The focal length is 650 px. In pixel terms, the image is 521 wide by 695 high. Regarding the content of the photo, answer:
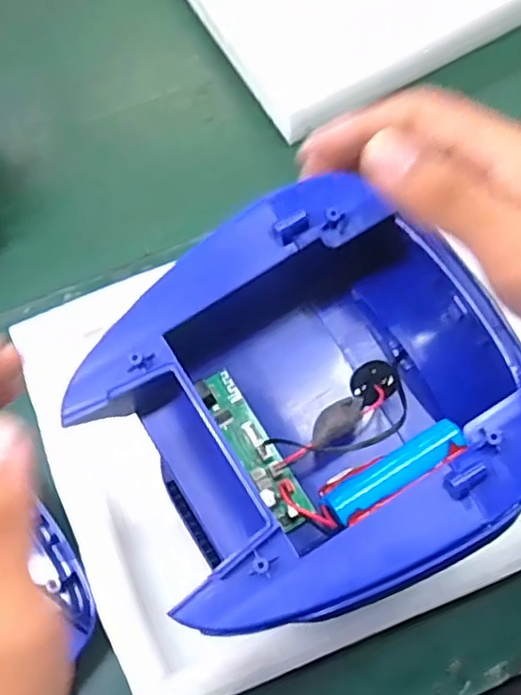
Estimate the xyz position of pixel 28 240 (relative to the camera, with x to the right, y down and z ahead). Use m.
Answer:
(-0.196, -0.088, 0.579)

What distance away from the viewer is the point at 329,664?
0.44m

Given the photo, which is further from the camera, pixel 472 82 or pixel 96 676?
pixel 472 82

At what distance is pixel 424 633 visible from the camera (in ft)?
1.43

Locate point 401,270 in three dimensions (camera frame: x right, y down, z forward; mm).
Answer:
(66, -35, 303)

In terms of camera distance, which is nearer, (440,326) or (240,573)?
(240,573)

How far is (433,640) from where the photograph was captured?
1.426 ft

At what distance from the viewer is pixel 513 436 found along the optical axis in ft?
0.81

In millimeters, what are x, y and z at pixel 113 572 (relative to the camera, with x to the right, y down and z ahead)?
(-98, 152, 431)

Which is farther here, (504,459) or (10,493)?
(504,459)

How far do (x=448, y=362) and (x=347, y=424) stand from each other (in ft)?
0.19

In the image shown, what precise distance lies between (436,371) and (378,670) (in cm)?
25.9

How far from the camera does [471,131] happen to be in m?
0.26

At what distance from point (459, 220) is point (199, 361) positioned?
0.14 metres

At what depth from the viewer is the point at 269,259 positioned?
28.2 cm

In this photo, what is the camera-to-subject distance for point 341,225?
279mm

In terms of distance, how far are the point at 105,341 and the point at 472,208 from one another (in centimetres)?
15.5

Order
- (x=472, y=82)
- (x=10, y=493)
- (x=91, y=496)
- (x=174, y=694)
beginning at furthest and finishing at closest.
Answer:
(x=472, y=82)
(x=91, y=496)
(x=174, y=694)
(x=10, y=493)

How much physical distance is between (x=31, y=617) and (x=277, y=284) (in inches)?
7.12

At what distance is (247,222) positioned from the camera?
288mm

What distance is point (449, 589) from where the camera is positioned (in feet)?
1.43

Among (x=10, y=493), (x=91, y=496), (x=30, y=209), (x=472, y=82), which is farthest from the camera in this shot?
(x=472, y=82)
